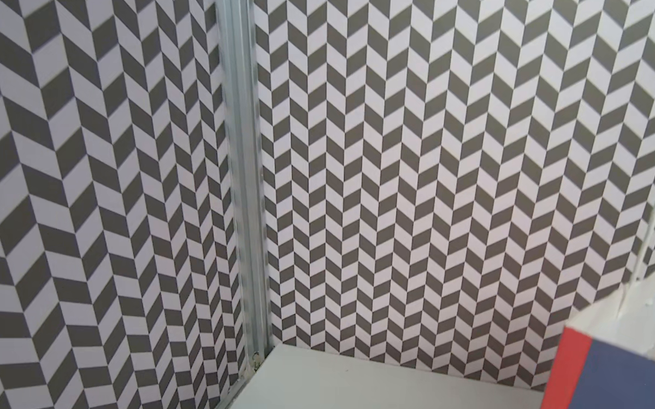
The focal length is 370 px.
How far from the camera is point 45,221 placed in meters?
0.29

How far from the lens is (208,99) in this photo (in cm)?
45.5

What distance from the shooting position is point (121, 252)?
1.137ft

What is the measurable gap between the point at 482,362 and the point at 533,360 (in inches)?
2.75

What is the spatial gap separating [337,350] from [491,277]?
25.7 cm

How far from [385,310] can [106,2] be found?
42.7 cm

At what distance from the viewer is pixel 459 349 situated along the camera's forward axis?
49.3cm

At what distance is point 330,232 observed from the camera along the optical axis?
51.3 centimetres

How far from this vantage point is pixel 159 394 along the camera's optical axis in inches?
15.73

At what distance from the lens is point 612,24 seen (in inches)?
13.93

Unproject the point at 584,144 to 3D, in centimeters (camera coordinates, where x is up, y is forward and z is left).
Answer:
(6.2, 38.4, -28.4)

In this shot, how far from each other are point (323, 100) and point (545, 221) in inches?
11.81

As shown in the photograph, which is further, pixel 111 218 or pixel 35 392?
pixel 111 218

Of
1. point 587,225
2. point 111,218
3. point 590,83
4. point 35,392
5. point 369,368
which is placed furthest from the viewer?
point 369,368

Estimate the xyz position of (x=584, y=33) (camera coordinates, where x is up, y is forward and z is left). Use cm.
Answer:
(16.1, 36.2, -26.0)

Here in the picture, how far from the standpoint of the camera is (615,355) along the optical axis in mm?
148

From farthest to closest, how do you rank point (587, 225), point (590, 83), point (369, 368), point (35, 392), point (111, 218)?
point (369, 368)
point (587, 225)
point (590, 83)
point (111, 218)
point (35, 392)

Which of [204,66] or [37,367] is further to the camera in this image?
[204,66]

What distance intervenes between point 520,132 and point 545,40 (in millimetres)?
87

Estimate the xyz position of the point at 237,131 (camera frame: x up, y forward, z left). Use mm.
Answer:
(80, 481, 105)

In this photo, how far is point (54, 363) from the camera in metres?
0.29

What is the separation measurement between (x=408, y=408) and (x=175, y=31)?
1.532ft

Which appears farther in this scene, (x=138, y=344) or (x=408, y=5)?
(x=408, y=5)
